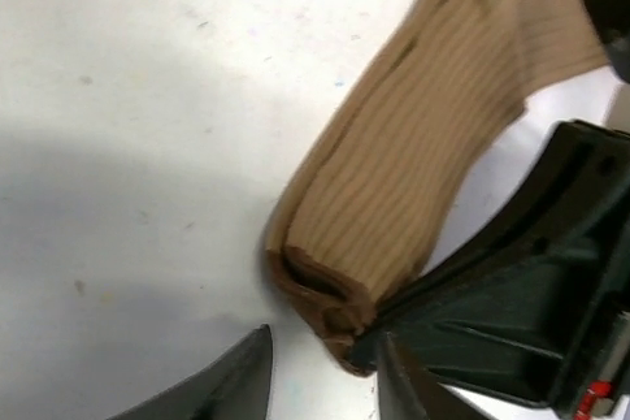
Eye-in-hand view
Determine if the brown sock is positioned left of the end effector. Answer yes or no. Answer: no
